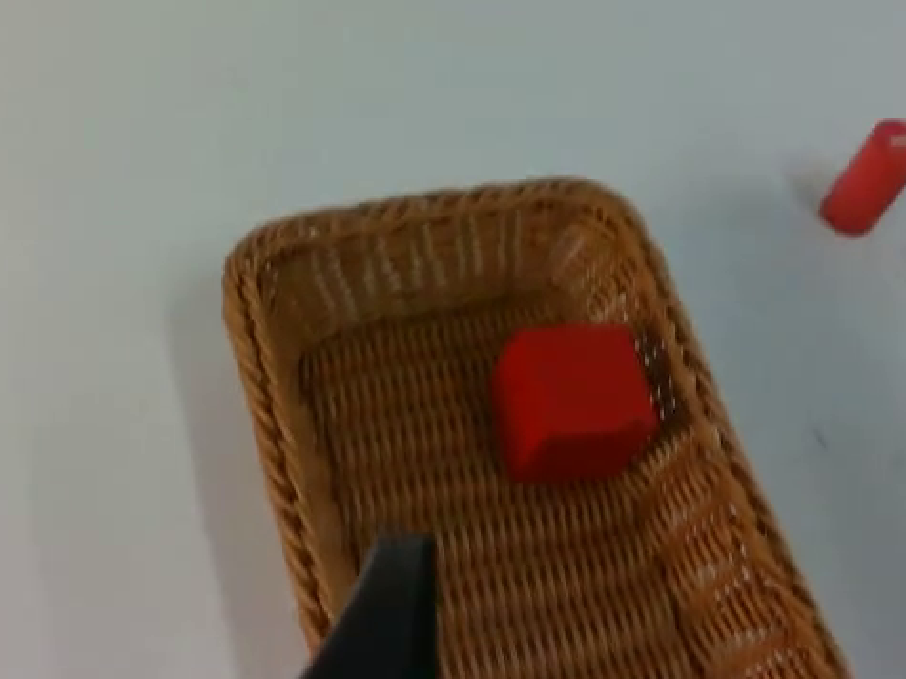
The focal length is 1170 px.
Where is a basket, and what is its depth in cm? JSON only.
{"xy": [639, 596], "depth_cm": 48.1}
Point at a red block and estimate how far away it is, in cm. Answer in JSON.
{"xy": [571, 393], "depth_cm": 46.8}
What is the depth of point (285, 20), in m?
0.649
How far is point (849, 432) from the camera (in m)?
0.550
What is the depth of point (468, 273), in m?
0.537
